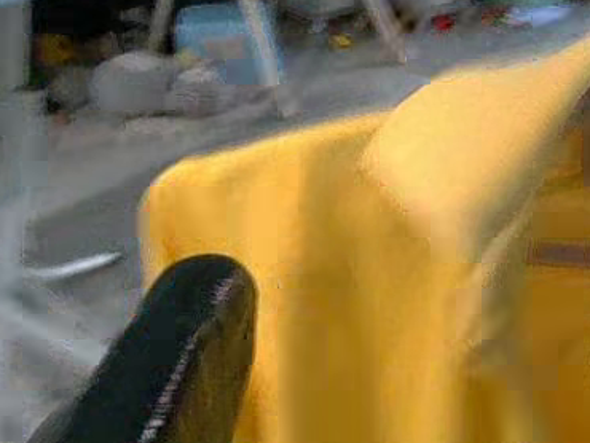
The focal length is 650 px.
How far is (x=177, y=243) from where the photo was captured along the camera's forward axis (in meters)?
0.24

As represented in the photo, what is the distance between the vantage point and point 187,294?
0.281 feet

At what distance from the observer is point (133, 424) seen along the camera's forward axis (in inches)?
2.46

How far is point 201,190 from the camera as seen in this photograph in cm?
23.2

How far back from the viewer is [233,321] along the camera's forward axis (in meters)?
0.09

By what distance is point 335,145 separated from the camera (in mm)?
193

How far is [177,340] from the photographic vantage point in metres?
0.07

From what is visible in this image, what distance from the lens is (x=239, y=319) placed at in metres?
0.09
